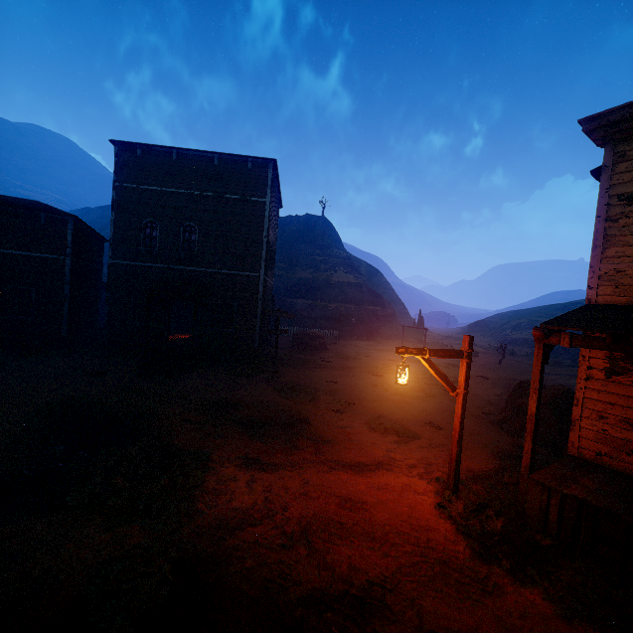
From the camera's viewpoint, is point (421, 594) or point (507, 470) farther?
point (507, 470)

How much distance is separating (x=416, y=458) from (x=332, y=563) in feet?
14.2

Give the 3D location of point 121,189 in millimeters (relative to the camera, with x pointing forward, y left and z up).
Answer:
(16560, 10138, 6628)

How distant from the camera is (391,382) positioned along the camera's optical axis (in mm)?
16812

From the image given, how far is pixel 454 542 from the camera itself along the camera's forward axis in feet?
17.5

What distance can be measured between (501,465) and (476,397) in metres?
7.29

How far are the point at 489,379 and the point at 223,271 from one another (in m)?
17.1

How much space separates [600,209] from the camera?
6.66 m

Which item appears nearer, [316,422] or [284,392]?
[316,422]

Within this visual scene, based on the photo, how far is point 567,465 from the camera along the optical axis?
631 cm

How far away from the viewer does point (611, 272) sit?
21.2 ft

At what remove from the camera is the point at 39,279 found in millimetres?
15745

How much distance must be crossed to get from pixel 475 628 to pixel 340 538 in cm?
204

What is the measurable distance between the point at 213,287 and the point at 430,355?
44.6ft

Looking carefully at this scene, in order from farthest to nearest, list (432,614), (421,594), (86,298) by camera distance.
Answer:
(86,298)
(421,594)
(432,614)

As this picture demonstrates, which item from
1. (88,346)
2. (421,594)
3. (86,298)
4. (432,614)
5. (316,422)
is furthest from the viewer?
(86,298)

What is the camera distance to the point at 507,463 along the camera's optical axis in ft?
25.0

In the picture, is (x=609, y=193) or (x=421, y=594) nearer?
(x=421, y=594)

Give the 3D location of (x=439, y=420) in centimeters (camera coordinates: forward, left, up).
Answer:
(1140, -442, -374)

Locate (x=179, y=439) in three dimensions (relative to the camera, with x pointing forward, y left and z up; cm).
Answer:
(802, 346, -311)

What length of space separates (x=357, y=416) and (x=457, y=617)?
705 centimetres

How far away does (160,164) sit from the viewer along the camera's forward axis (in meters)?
16.6

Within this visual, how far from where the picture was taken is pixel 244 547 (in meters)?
4.82
